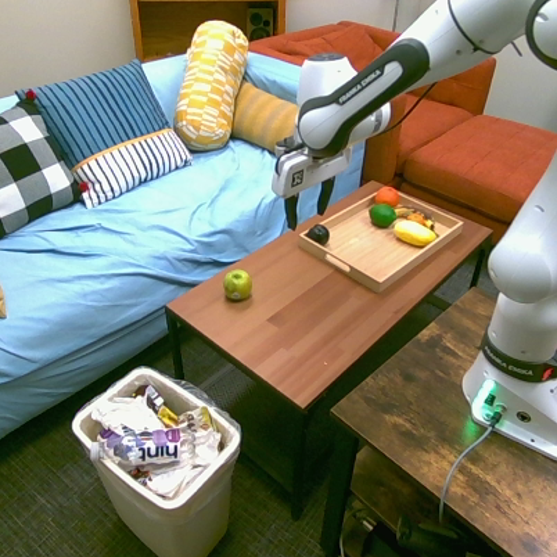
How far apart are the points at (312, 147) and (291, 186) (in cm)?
15.3
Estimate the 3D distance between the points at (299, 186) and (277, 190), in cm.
4.8
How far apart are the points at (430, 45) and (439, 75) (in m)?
0.05
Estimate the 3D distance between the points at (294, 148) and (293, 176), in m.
0.05
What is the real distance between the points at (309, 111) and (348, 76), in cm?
11.7
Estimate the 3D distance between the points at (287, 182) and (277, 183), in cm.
2.0
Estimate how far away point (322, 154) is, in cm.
91.9
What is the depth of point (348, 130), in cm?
87.1
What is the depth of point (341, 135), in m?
0.88
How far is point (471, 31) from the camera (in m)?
0.73
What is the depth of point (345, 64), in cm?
96.5
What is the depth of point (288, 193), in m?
1.06
